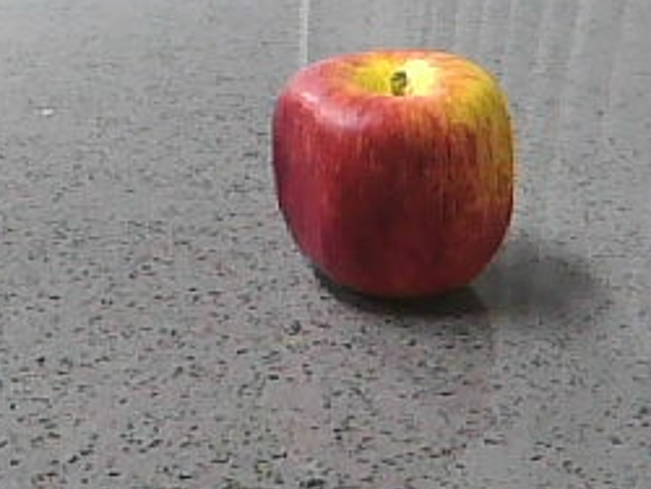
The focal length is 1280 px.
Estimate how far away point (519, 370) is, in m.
0.348
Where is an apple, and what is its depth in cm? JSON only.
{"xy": [397, 172], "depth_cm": 35.2}
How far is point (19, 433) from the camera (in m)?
0.318
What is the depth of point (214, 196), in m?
0.452
